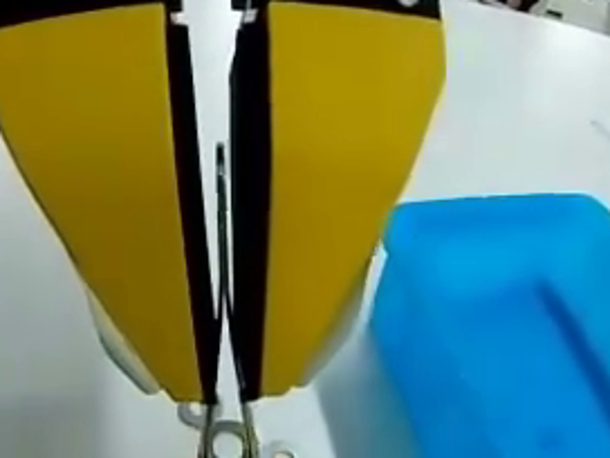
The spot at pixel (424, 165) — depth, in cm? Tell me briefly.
Looks like 29.4 centimetres.
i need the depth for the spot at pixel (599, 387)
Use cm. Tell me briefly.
Maybe 17.4 centimetres.
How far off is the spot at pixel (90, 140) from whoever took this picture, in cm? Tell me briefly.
Approximately 4.4 centimetres.
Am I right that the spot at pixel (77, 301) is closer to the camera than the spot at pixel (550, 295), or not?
Yes
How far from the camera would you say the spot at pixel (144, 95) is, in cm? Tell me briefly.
Approximately 4.5 centimetres.
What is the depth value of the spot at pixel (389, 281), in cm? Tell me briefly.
Close to 16.4 centimetres.
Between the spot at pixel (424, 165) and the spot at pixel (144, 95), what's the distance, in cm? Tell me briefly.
Estimated: 26.7 centimetres.
